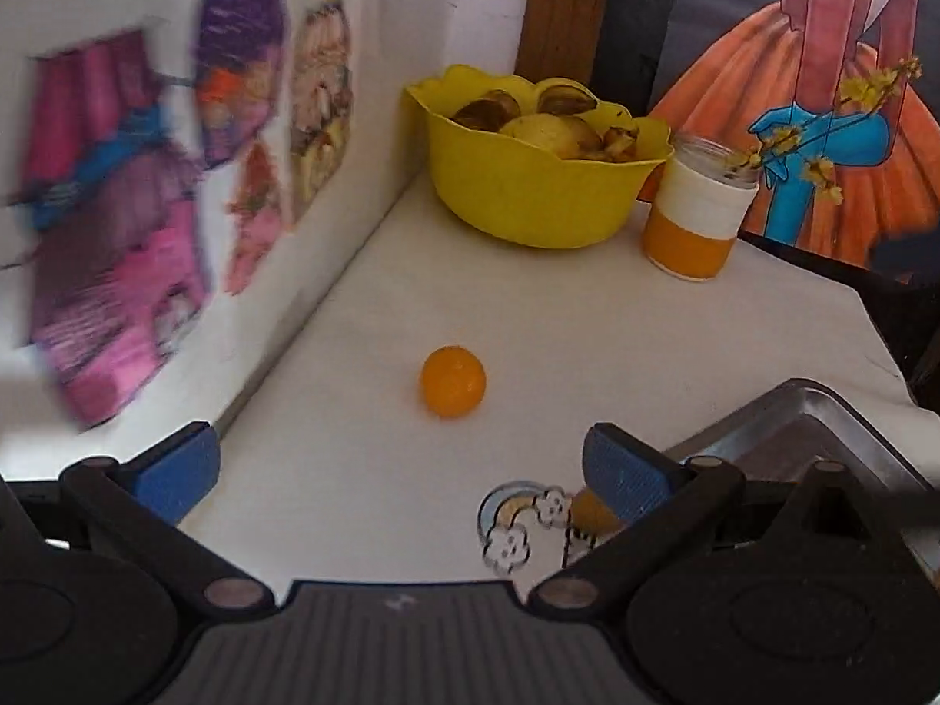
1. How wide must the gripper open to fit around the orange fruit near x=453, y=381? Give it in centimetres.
3.4 centimetres.
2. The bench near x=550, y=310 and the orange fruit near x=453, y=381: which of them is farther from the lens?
The bench.
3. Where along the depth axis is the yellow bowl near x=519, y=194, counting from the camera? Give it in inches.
15.1 inches.
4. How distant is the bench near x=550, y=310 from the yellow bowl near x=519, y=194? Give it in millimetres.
82 millimetres.
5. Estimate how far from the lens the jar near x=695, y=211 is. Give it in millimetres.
397 millimetres.
